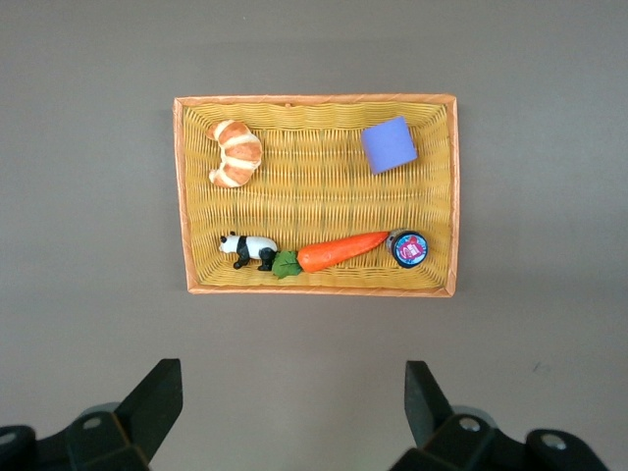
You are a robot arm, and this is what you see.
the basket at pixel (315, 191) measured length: 394 millimetres
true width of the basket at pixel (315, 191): 275 millimetres
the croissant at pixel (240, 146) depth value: 537 millimetres
